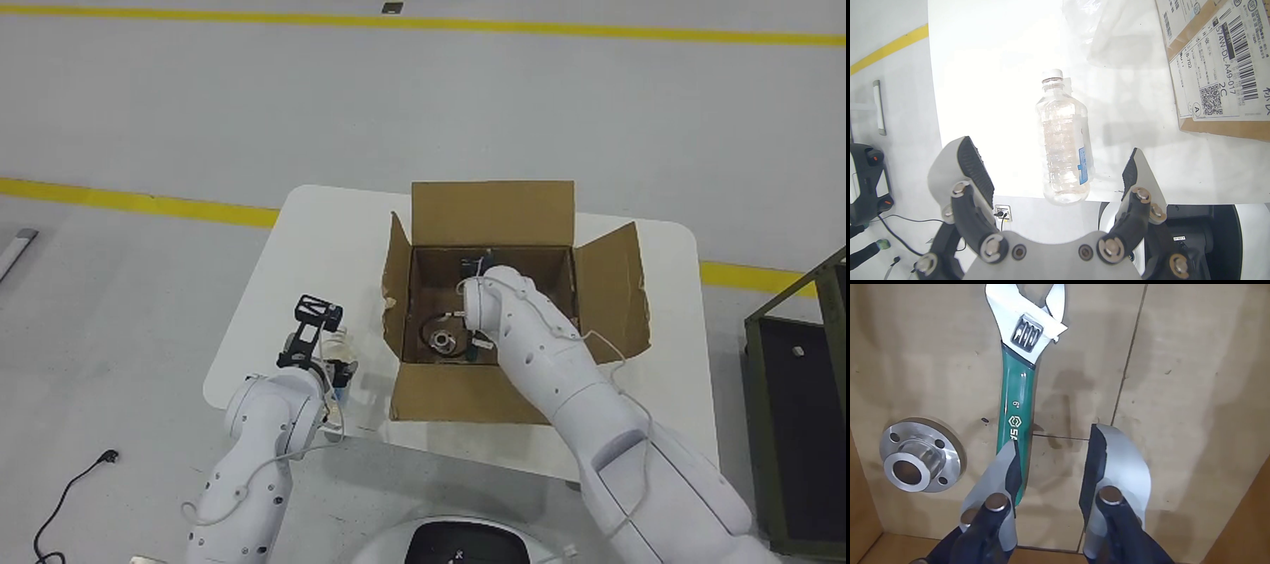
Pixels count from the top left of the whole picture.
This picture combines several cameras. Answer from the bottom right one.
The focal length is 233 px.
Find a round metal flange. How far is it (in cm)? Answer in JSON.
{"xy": [920, 463], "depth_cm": 14.3}
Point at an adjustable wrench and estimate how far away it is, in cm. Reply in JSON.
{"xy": [1019, 391], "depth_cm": 13.3}
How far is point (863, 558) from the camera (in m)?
0.18
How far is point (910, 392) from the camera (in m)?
0.14
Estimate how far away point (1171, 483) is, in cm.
16.6
